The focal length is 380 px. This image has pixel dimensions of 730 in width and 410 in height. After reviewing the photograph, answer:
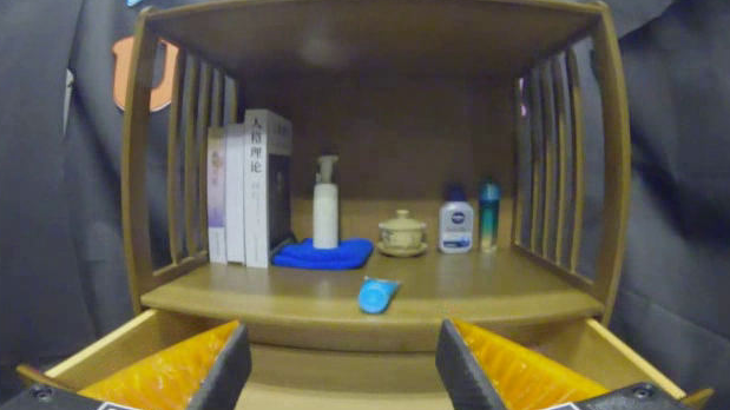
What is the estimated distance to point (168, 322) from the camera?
15.05 inches

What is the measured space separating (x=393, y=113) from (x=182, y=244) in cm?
44.8

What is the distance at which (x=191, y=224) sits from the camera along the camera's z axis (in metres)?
0.516

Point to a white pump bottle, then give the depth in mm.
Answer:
(326, 204), 663 mm

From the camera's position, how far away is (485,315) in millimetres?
374

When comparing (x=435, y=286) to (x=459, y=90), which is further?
(x=459, y=90)

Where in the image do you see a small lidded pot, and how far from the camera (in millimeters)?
(402, 233), 634 millimeters

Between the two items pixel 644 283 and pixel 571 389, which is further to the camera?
pixel 644 283

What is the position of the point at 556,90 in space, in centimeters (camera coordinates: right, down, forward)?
(27.5, -18.2, 46.9)

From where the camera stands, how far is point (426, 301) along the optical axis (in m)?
0.429

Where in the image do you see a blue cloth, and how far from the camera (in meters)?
[323, 255], 0.578 meters

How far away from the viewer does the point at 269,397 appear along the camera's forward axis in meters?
0.357

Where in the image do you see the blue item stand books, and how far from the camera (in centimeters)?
(249, 191), 54.3 centimeters

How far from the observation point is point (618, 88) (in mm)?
319

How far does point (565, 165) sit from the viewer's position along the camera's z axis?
471 millimetres

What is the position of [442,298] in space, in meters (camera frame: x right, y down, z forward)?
(0.093, 0.129, 0.434)

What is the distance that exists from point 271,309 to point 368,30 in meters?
0.399

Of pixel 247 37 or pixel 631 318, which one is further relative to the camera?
pixel 631 318

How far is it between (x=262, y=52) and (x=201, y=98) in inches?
4.96

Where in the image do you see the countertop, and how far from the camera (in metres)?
[482,292], 0.448 metres

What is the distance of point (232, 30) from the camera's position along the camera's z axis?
1.349ft

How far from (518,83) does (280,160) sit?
0.456m
